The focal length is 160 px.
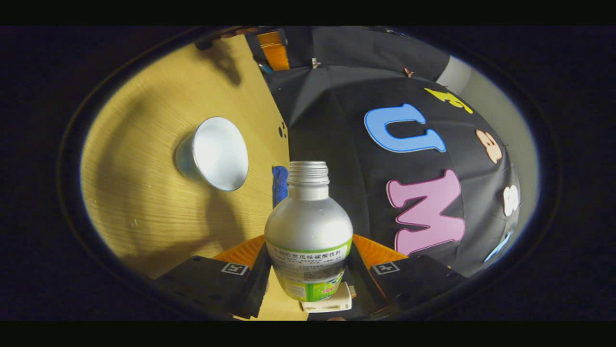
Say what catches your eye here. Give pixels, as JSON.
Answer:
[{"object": "silver water bottle", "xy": [308, 231]}]

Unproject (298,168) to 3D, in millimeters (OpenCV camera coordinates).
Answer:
(-7, -7, 97)

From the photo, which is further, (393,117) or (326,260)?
(393,117)

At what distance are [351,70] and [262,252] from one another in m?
0.697

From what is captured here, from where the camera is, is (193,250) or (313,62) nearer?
(193,250)

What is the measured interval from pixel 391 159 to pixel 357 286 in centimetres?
49.8

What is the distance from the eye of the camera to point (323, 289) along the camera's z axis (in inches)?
3.95

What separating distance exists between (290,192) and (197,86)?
0.673ft

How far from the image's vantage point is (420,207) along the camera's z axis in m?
0.404

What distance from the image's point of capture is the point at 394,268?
0.065 metres

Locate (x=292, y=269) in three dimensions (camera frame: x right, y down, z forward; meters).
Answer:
(-0.011, 0.074, 0.090)

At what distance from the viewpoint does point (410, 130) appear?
1.492 feet

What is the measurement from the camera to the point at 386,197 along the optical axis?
457mm

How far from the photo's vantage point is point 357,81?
19.66 inches

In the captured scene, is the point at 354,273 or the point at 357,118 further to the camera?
the point at 357,118

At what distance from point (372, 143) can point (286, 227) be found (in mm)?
515

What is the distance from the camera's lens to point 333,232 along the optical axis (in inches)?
3.54

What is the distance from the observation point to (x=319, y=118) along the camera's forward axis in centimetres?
59.0
